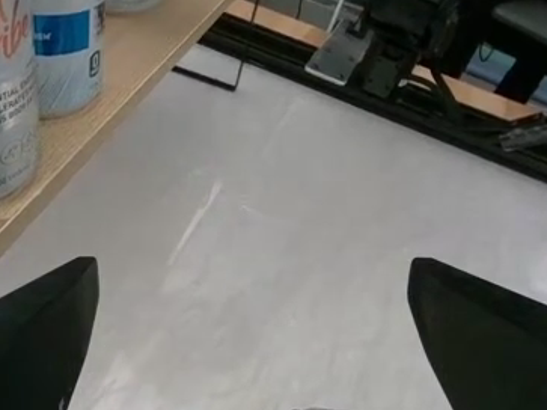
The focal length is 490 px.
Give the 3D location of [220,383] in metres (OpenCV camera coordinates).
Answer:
(-0.033, 0.111, 0.303)

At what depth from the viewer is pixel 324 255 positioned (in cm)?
40.4

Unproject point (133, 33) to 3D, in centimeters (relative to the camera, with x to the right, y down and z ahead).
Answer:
(-8.1, -9.9, 27.0)

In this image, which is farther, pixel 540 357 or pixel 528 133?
pixel 528 133

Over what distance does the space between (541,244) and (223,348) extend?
334 mm

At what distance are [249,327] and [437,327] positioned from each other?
0.821ft

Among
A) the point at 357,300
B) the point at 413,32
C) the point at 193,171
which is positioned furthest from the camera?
the point at 413,32

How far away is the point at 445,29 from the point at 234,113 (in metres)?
0.224

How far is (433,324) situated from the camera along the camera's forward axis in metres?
0.101

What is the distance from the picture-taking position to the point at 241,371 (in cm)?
31.3

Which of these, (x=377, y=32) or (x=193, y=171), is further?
(x=377, y=32)

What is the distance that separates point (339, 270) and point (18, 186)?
0.917 ft

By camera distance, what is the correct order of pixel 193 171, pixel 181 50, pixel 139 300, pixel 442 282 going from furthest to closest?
pixel 193 171, pixel 139 300, pixel 181 50, pixel 442 282

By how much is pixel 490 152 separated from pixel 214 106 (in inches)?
12.00

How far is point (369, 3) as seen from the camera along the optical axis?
0.518 m

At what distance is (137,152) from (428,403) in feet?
0.978

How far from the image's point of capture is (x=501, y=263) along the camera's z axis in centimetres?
45.6

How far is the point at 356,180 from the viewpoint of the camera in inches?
19.10

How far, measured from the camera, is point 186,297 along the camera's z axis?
33.9 centimetres

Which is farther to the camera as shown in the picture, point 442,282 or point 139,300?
point 139,300

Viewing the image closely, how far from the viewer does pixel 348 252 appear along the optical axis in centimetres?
41.5

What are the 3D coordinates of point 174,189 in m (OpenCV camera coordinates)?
(-0.086, -0.014, 0.410)

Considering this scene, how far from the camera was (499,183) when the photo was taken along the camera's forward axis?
0.545m
